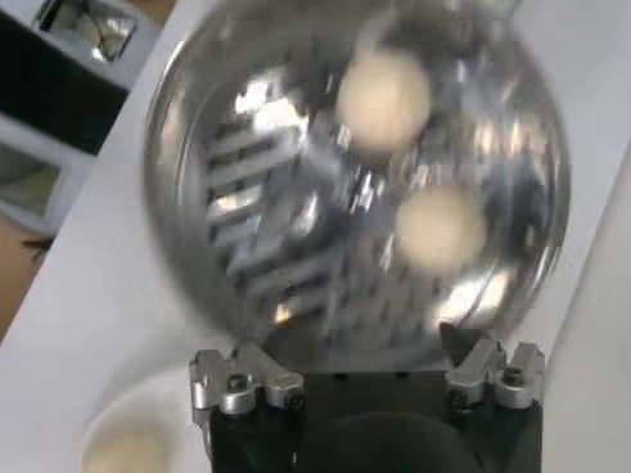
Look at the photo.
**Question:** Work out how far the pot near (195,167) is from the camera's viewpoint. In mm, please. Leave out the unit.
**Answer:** 343

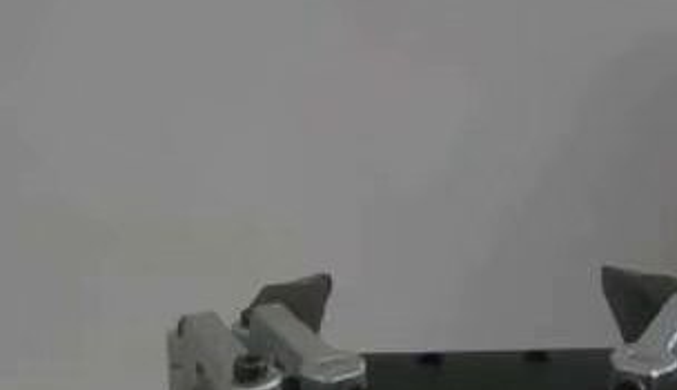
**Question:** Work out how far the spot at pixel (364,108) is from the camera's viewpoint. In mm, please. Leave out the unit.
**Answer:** 544

